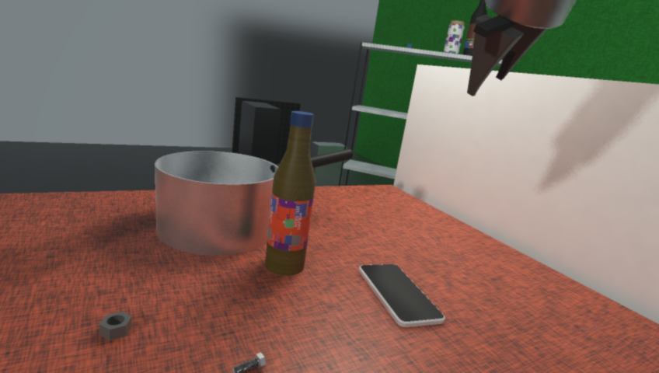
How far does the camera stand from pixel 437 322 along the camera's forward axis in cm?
48.5

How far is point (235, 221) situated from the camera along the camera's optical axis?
0.57 metres

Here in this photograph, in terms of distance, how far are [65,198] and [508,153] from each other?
873 millimetres

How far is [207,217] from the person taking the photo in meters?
0.55

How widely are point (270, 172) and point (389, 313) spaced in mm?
337

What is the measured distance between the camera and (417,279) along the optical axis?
593mm

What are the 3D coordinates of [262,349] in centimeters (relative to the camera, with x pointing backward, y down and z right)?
(-40.2, 17.3, -7.1)

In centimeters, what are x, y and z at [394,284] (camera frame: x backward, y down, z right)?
(-55.1, 14.3, 9.4)

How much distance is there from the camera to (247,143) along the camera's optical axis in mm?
2426

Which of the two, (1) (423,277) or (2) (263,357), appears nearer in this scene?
(2) (263,357)

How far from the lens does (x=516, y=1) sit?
0.929ft

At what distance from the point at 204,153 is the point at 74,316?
0.36m

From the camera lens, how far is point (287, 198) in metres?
0.52

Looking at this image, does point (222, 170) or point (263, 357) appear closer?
point (263, 357)

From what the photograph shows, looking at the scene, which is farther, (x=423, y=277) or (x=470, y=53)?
(x=470, y=53)

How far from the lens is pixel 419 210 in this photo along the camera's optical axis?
3.024 ft

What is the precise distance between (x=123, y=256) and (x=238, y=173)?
0.26 m
